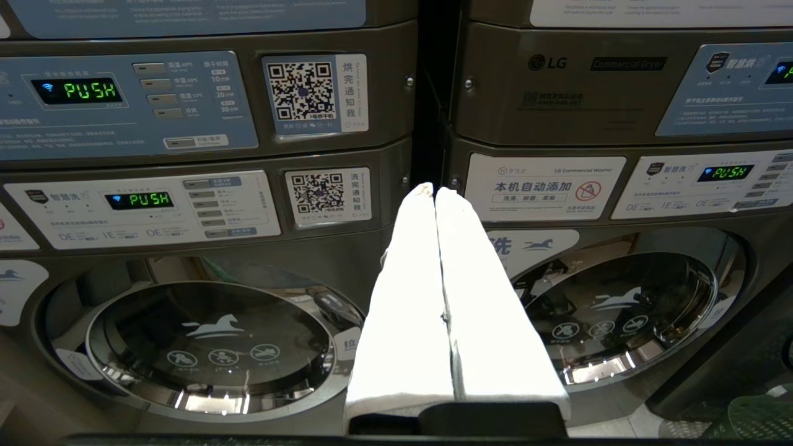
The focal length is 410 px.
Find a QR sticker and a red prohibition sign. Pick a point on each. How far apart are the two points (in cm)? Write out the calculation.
QR sticker: pixel (328, 195), depth: about 51.7 cm
Red prohibition sign: pixel (588, 192), depth: about 54.0 cm
Difference in the image plane: about 34.5 cm
Depth difference = 54.0 - 51.7 = 2.3 cm
Straight-line distance = sqrt(difference in the image plane^2 + depth difference^2) = sqrt(34.5^2 + 2.3^2) = 34.6 cm
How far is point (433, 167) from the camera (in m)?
0.570
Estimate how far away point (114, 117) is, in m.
0.403
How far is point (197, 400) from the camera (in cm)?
85.0
